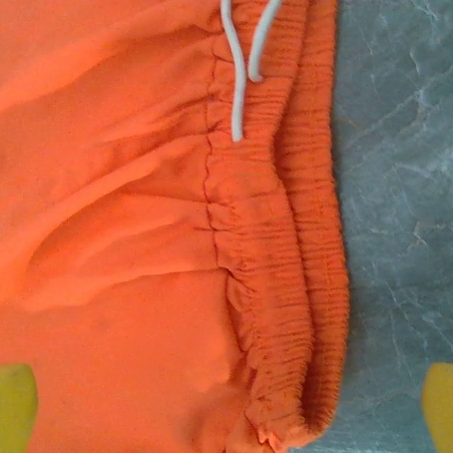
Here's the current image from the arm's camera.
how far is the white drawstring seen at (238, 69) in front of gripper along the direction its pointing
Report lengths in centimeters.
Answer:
around 13.0 cm
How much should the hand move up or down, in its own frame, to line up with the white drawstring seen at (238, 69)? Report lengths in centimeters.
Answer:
up by 6.3 cm
